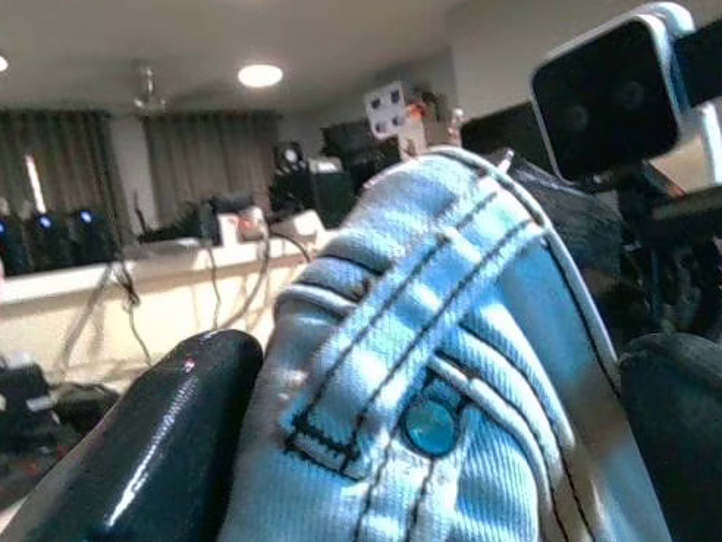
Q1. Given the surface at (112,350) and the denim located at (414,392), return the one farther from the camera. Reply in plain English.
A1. The surface at (112,350) is more distant.

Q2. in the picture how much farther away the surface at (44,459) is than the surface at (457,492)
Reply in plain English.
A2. Approximately 62.3 cm.

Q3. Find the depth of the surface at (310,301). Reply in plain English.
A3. Depth: 8.4 cm.

